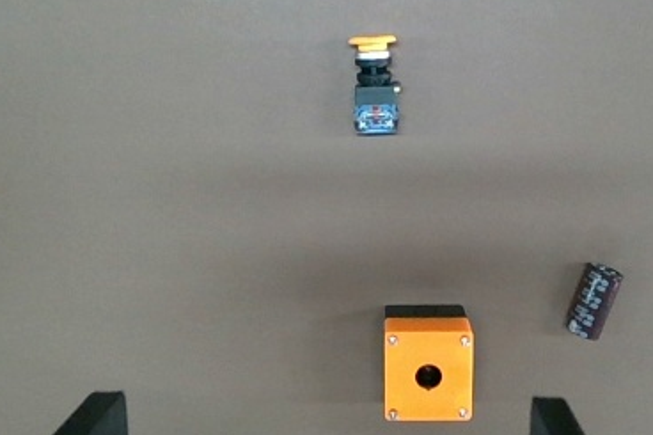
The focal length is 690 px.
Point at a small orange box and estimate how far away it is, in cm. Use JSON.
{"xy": [430, 340], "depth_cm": 55.5}
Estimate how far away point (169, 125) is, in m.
0.589
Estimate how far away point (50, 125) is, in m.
0.590
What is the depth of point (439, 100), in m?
0.585
